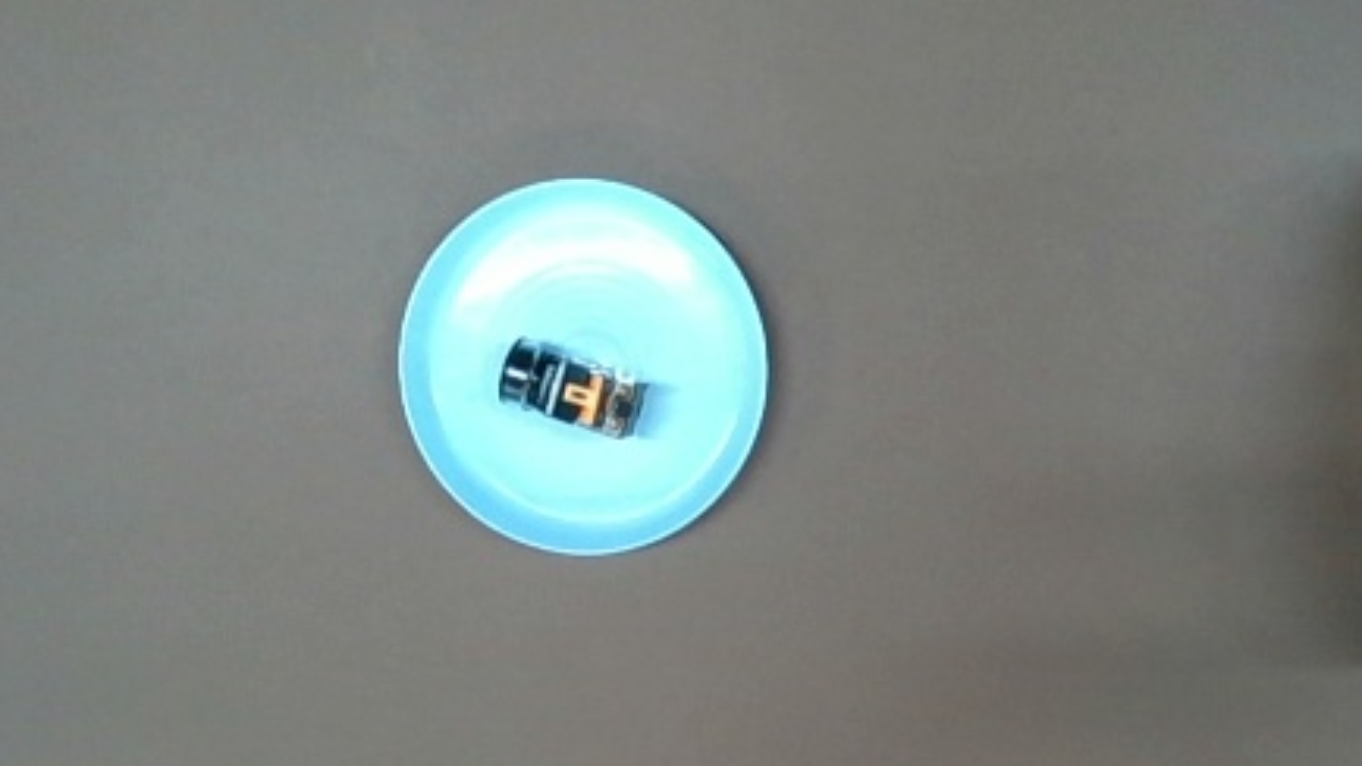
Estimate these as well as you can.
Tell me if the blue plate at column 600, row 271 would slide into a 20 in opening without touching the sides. yep
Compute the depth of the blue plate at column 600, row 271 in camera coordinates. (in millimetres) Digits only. 607
